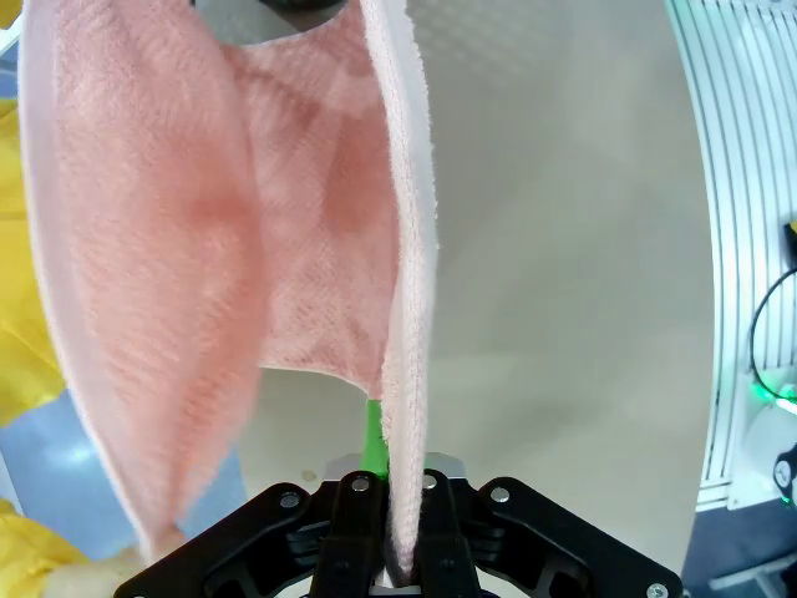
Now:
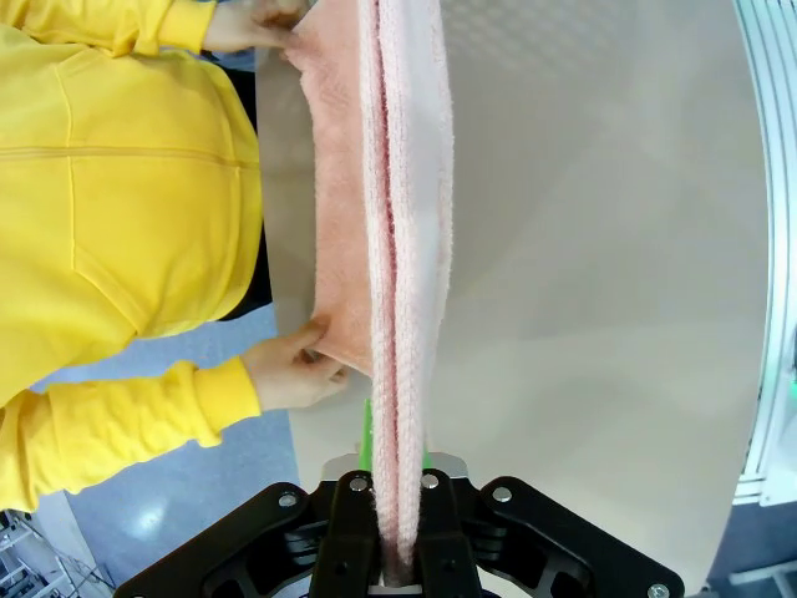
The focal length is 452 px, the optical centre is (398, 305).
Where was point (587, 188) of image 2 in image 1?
[520, 201]
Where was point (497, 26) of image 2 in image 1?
[427, 45]
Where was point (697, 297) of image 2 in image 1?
[640, 303]
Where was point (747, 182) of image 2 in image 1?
[687, 184]
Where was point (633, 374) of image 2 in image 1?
[578, 385]
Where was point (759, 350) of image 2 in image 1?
[709, 353]
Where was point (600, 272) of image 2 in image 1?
[538, 284]
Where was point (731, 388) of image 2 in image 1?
[683, 392]
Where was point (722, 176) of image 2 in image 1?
[660, 180]
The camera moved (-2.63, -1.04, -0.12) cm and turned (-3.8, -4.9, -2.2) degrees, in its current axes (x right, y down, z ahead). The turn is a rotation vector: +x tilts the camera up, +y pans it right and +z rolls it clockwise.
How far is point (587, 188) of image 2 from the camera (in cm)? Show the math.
Match in image 1: (520, 201)
Lens distortion: too large to triangulate
Estimated depth ≈ 42.8 cm
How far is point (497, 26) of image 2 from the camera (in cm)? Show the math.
Match in image 1: (427, 45)
Lens distortion: too large to triangulate
Estimated depth ≈ 41.7 cm
